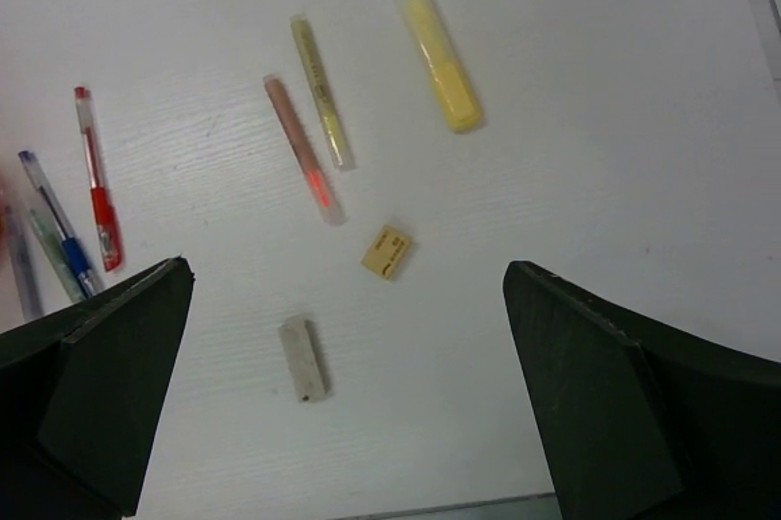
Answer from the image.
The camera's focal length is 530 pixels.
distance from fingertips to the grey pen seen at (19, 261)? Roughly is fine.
Approx. 0.37 metres.
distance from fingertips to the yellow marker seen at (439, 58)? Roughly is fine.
Approx. 0.26 metres.
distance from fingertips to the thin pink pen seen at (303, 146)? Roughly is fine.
Approx. 0.24 metres.
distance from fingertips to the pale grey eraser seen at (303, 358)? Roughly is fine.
Approx. 0.24 metres.
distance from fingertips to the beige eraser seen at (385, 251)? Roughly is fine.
Approx. 0.22 metres.
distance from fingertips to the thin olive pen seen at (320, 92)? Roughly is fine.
Approx. 0.25 metres.
